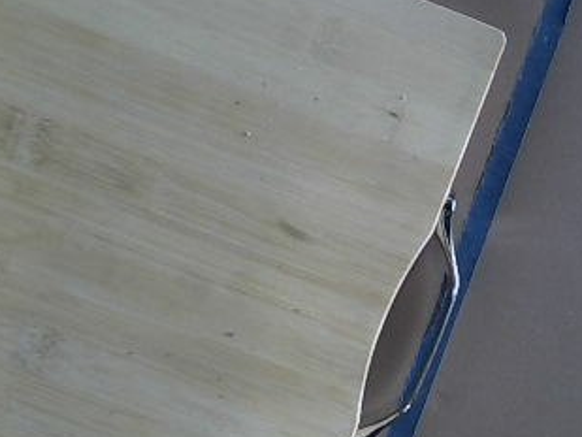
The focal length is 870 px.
Prompt: distance from camera to the spot at [8, 415]? Roughly is fine. Use a full sentence.
Response: Along the camera's viewing axis, the spot at [8, 415] is 14 in out.

Prompt: From this vantage point, how far off is the spot at [38, 228]? Roughly is fine. Use a full sentence.
Response: From the lens, the spot at [38, 228] is about 14 in away.

Prompt: i need the depth for the spot at [80, 311]
Roughly is fine. Use a full sentence.
Response: The range from the camera to the spot at [80, 311] is 14 in.

Prompt: From this vantage point, how far off is the spot at [291, 157]? Roughly is fine. Use a full sentence.
Response: The spot at [291, 157] sits 13 in from the camera.

Prompt: Depth to the spot at [351, 360], please. Roughly is fine. Use a full sentence.
Response: The spot at [351, 360] appears at a camera distance of 13 in.

Prompt: Depth to the spot at [511, 51], please. Roughly is fine. Use a full sentence.
Response: Judging by eye, the spot at [511, 51] is 13 in from the camera.

Prompt: Check: the spot at [311, 400] nearer than 23 in to camera? (yes/no)
Response: yes

